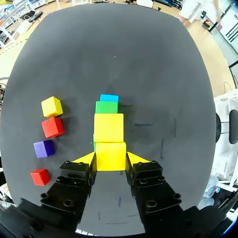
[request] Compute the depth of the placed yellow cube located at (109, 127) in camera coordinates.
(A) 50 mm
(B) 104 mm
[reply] (B)
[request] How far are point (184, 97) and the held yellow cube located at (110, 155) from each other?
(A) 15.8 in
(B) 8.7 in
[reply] (B)
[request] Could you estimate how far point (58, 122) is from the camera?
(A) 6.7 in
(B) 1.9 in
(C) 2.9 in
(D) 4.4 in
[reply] (A)
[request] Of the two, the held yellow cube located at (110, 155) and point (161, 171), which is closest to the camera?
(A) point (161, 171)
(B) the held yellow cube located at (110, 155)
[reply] (A)
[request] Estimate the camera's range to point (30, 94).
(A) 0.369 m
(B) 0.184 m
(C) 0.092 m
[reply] (B)
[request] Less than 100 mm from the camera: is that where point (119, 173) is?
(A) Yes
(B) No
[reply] (B)
